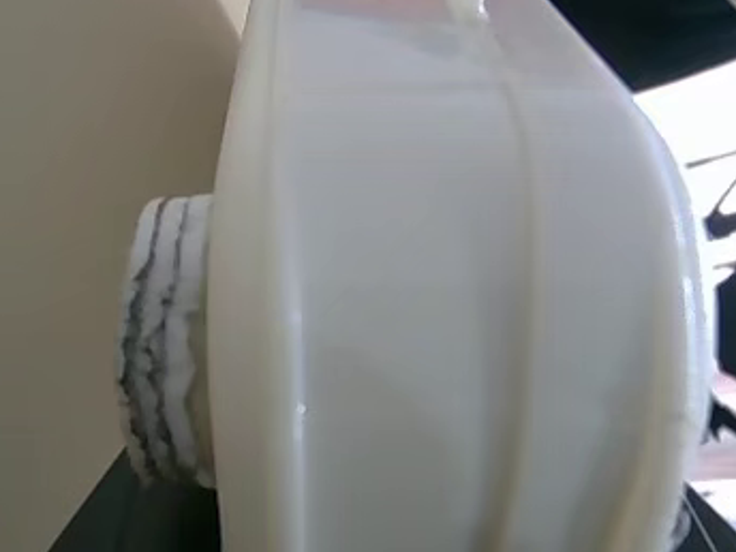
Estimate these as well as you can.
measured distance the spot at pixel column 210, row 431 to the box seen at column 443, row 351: 2.0 cm
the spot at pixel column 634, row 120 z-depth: 6.3 cm
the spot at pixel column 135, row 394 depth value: 6.4 cm
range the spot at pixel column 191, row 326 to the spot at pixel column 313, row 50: 2.5 cm
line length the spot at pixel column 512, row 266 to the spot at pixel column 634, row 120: 1.6 cm
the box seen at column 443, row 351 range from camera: 5.5 cm
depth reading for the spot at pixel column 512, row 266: 5.7 cm
